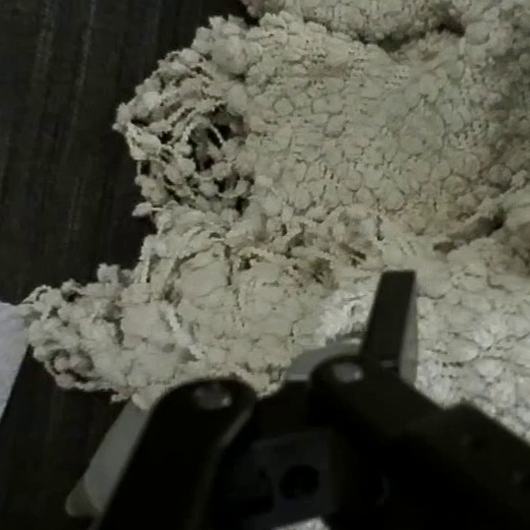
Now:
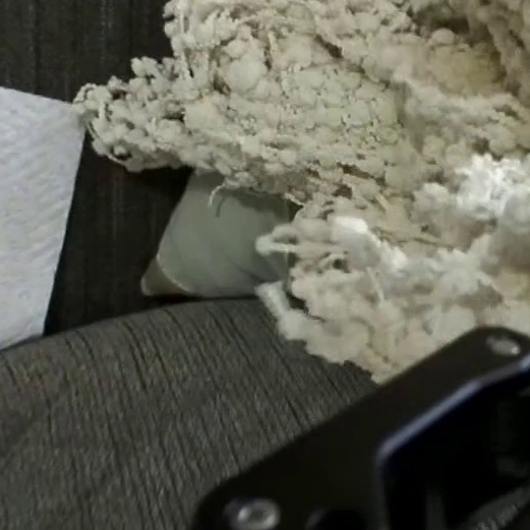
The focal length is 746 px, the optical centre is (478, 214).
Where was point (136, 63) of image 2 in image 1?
[102, 270]
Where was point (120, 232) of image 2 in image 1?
[54, 442]
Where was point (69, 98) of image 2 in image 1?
[19, 300]
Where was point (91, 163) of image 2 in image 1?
[31, 368]
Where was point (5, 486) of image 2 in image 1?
out of view
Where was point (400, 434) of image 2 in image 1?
on the gripper
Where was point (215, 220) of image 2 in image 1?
hidden
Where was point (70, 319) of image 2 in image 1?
out of view
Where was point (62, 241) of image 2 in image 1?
out of view
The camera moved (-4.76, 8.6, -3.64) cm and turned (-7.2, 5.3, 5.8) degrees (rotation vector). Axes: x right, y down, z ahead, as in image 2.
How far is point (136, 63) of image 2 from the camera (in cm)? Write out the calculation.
Match in image 1: (102, 270)
Lens distortion: small
With the camera's turn undone = (102, 270) rotated by (7.2, -5.3, -5.8) degrees = (16, 220)
Shift in y = 220 - 63 = 157 px
Pixels from centre = 220 - 214 = 6 px
Depth = (focal length * move down - pixels from centre * move ahead) / shift = (746 * 8.6 - 6 * (-3.64)) / 157 = (6415.6 - (-21.84)) / 157 = 6437.44 / 157 = 41.0 cm
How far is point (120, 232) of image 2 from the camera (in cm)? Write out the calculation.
Match in image 1: (54, 442)
Lens distortion: small
With the camera's turn undone = (54, 442) rotated by (7.2, -5.3, -5.8) degrees = (-4, 398)
Shift in y = 398 - 232 = 166 px
Pixels from centre = 398 - 214 = 184 px
Depth = (focal length * move down - pixels from centre * move ahead) / shift = (746 * 8.6 - 184 * (-3.64)) / 166 = (6415.6 - (-669.76)) / 166 = 7085.36 / 166 = 42.7 cm
